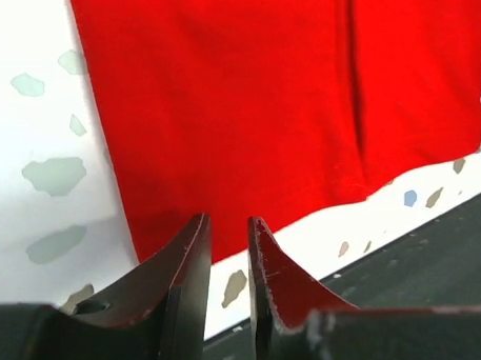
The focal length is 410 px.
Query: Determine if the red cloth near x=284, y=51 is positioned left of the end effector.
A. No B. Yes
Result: A
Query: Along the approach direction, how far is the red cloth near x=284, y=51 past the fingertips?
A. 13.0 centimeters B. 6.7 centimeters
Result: B
